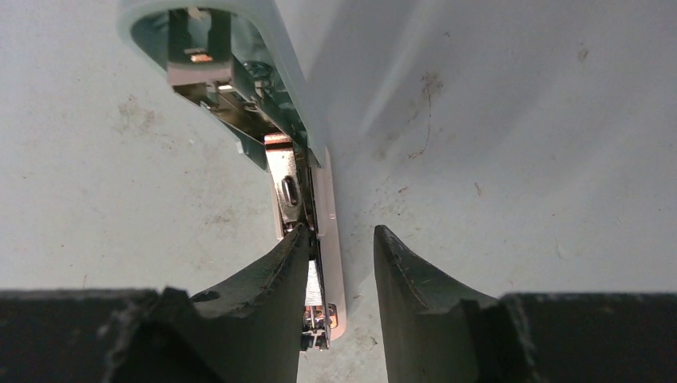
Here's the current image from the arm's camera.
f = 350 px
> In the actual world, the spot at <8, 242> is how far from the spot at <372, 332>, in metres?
Approximately 0.207 m.
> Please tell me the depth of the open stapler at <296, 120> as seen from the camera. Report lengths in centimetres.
Approximately 11.7 cm.
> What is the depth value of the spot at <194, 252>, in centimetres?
Approximately 18.4 cm.
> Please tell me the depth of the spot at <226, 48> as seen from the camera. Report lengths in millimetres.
Approximately 67 mm.
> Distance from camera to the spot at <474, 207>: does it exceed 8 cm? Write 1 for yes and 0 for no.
1
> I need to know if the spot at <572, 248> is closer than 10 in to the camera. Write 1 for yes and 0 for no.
1
